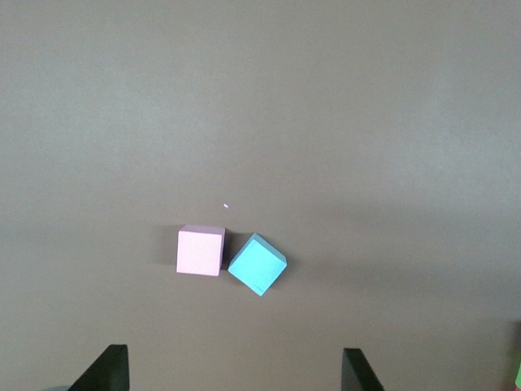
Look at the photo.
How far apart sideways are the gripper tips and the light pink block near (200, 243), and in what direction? Left by 7.2 cm.
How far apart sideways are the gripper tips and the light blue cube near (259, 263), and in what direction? Right by 1.0 cm.
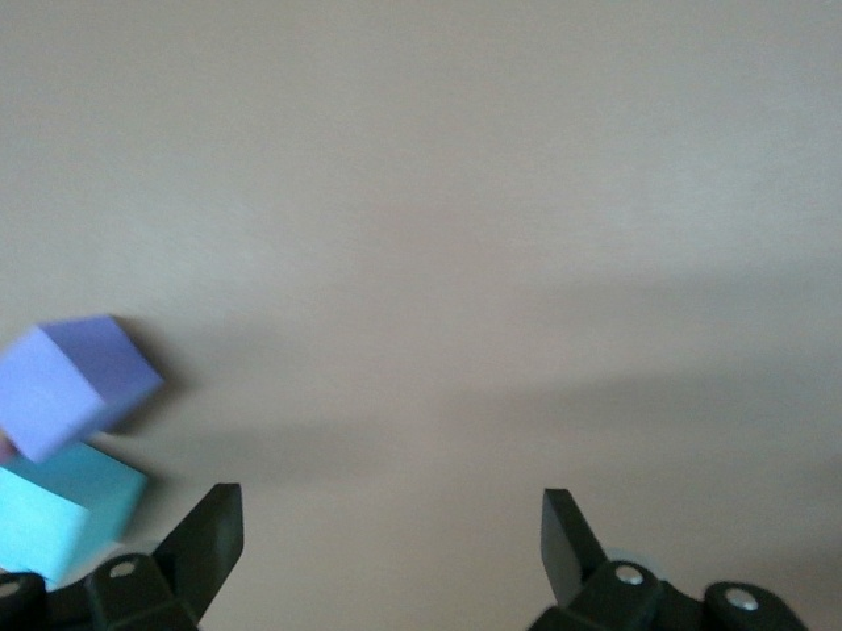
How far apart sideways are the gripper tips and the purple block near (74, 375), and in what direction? Left by 19.5 cm.
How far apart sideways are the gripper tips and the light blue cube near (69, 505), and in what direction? Left by 20.6 cm.
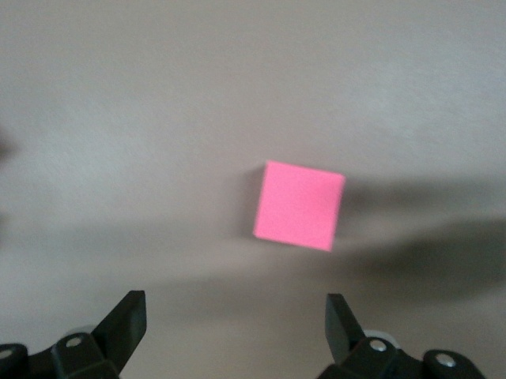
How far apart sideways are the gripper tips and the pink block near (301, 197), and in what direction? Right by 4.5 cm.
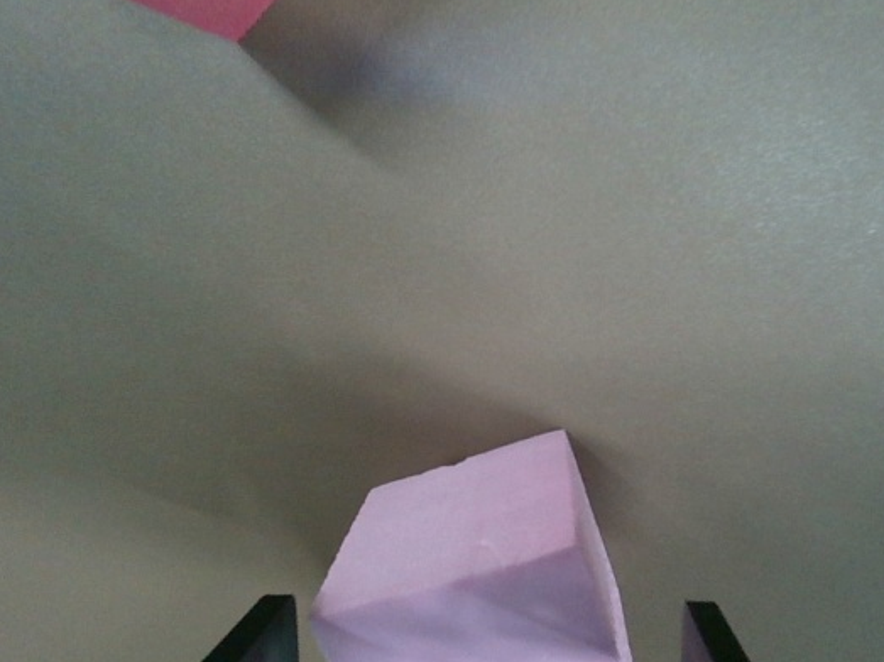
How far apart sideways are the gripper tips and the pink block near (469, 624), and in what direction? Left by 0.2 cm.
